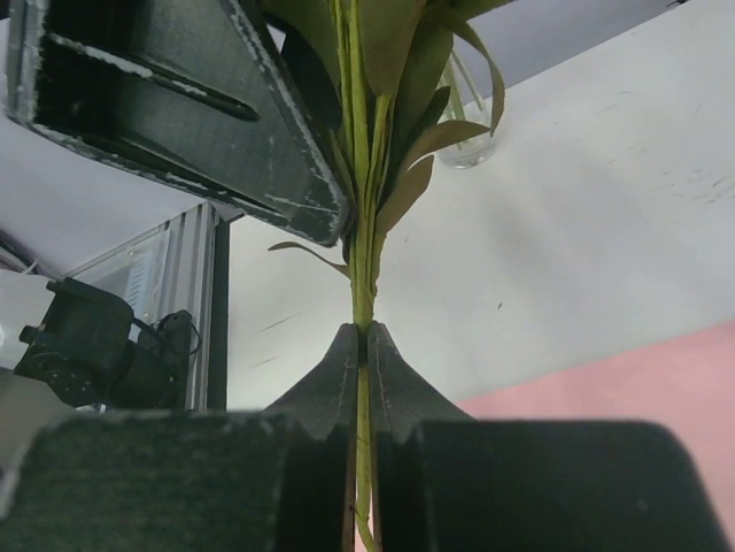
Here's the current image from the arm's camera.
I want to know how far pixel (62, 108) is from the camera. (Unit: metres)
around 0.110 metres
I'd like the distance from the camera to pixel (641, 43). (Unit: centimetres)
around 51.0 centimetres
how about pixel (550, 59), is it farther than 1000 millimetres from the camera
no
